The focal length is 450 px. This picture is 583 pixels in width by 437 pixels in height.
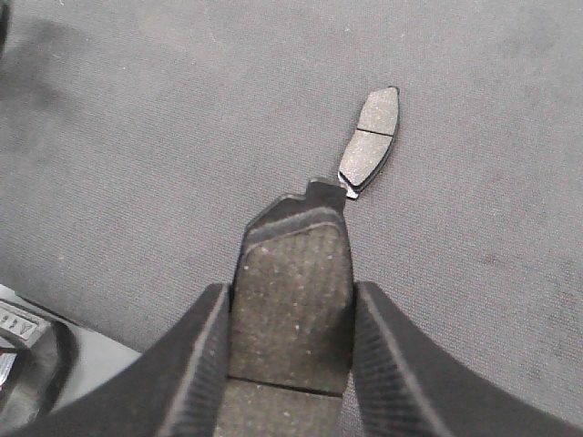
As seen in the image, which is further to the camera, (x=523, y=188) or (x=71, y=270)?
(x=71, y=270)

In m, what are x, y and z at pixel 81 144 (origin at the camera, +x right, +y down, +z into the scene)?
(-0.214, -0.060, 0.456)

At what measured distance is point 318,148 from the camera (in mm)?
413

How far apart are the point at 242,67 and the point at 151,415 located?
43.2cm

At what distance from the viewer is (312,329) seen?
0.388 feet

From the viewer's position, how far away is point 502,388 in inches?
12.68

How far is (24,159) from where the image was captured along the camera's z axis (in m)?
0.462

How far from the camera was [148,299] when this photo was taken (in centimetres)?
38.6

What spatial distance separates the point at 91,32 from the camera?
51.5 cm

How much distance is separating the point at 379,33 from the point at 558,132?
0.623 ft

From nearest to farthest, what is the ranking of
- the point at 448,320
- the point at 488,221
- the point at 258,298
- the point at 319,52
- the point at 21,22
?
the point at 258,298, the point at 448,320, the point at 488,221, the point at 319,52, the point at 21,22

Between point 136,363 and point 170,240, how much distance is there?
1.082 feet

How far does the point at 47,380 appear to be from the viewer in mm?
911

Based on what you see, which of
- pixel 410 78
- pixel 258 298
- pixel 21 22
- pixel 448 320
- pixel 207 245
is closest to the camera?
pixel 258 298

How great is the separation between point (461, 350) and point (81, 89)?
0.444m

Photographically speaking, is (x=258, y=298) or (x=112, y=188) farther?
(x=112, y=188)

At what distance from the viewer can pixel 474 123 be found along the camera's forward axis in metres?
0.399

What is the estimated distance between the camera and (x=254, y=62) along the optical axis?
462 mm

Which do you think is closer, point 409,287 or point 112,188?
point 409,287

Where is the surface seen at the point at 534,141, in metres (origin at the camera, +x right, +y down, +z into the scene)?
(0.203, -0.052, 0.384)

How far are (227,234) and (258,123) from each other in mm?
114

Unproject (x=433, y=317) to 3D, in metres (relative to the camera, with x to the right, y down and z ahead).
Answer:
(0.106, 0.087, 0.345)
